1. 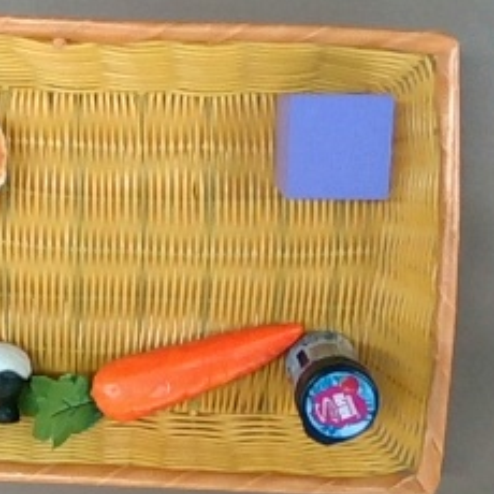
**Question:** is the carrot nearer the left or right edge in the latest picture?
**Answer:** left

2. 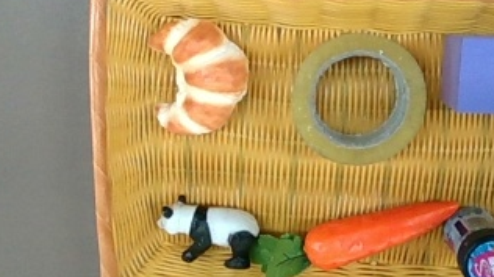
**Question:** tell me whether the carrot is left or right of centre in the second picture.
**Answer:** right

